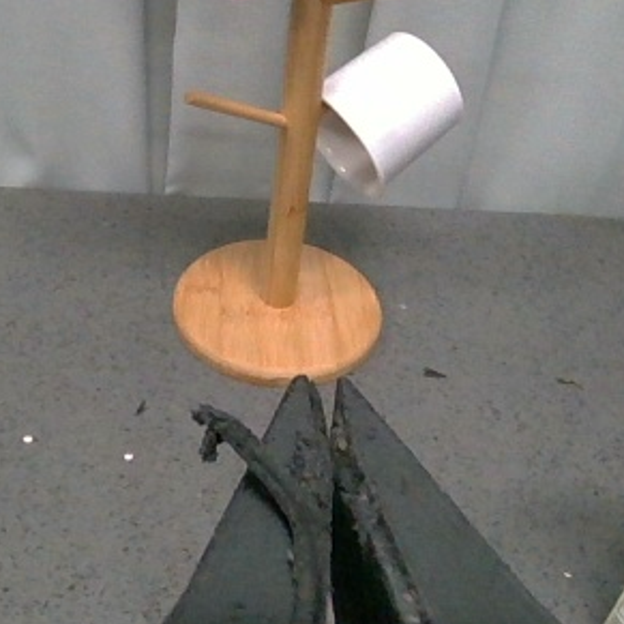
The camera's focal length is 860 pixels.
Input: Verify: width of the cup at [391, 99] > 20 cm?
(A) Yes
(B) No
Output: (B)
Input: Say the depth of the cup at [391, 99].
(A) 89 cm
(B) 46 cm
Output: (B)
